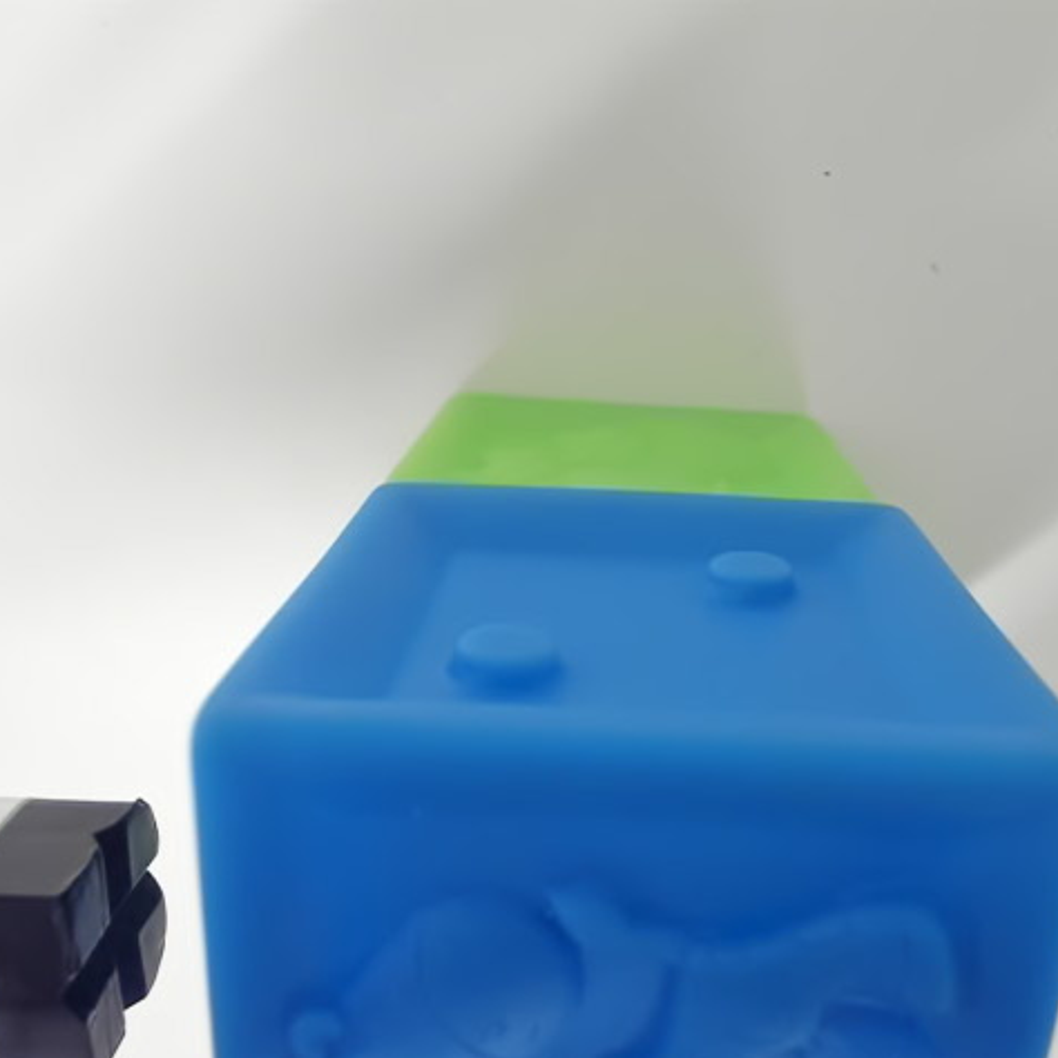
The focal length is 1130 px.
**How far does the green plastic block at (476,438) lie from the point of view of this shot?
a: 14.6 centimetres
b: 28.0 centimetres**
a: 14.6 centimetres

